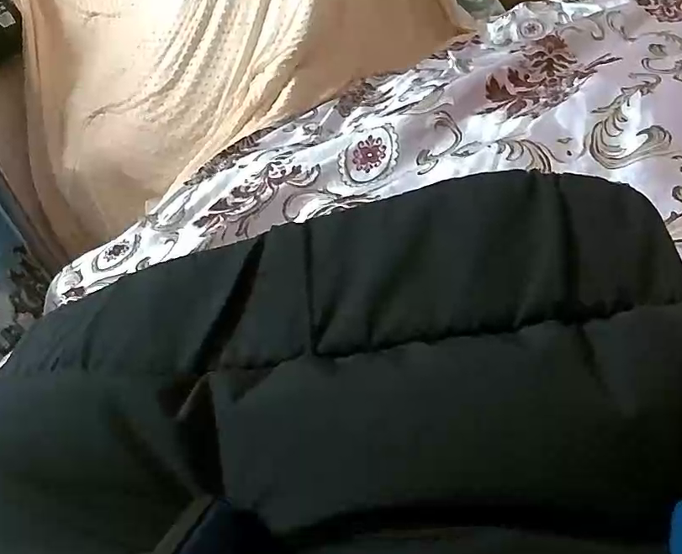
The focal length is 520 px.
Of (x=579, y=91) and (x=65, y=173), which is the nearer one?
(x=579, y=91)

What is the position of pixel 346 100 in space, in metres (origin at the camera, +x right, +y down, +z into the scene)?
(-0.001, -0.335, 0.946)

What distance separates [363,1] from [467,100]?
29.59 inches

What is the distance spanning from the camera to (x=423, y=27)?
1.210 metres

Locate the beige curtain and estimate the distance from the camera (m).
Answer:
(213, 5), 1.085 m

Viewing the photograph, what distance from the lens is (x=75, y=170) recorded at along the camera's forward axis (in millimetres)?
1141

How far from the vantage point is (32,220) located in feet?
4.163

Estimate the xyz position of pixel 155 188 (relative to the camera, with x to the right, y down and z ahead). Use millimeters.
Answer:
(-419, -204, 1098)

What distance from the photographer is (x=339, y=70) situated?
41.45 inches

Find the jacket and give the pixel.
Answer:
(448, 324)

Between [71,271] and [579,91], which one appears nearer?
[579,91]

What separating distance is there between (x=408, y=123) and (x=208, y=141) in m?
0.646

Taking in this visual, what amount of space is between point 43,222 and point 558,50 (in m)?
1.328

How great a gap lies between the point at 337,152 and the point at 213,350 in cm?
48.6

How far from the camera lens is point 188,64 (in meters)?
1.085

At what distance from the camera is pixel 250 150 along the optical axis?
0.841 m

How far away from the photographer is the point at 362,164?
50.8 cm

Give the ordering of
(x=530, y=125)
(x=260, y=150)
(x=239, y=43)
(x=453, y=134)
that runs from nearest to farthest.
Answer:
(x=530, y=125)
(x=453, y=134)
(x=260, y=150)
(x=239, y=43)

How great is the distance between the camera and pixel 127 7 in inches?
46.88
